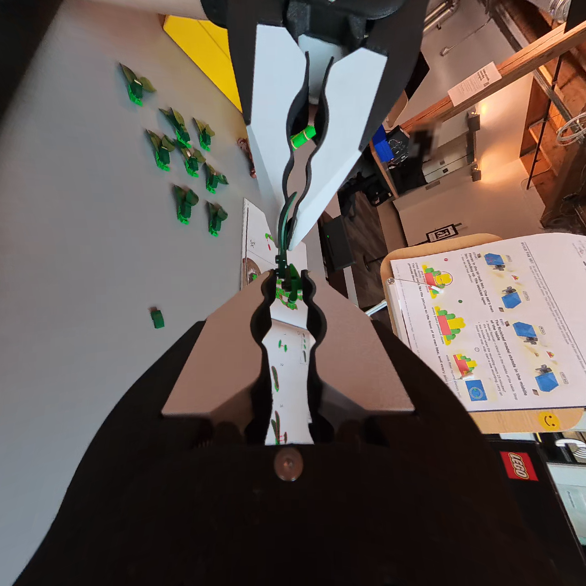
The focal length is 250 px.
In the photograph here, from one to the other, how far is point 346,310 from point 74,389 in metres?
0.20

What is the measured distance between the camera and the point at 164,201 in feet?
0.93

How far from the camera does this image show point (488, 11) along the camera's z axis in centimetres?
453.8

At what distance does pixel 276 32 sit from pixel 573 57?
653.7 cm

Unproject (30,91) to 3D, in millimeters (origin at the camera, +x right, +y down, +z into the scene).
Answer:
(-221, -169, 207)

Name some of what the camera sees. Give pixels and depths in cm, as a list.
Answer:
- green leaf assembly [291, 280]: 13.4 cm
- grey table [95, 317]: 19.9 cm

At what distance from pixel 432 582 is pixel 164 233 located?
0.30 meters

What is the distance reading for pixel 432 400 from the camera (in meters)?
0.07

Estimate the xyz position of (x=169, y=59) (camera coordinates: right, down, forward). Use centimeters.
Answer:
(-17.9, -33.8, 35.7)

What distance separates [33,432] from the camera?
156 millimetres

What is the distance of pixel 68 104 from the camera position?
22.8 cm

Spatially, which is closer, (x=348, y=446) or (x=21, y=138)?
(x=348, y=446)

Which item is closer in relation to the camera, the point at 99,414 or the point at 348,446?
the point at 348,446

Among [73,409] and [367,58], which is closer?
[367,58]

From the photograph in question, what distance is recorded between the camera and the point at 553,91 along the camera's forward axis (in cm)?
371.2

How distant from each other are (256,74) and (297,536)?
6.51 inches

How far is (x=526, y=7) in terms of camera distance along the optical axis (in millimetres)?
4199

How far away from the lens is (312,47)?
13.0 cm
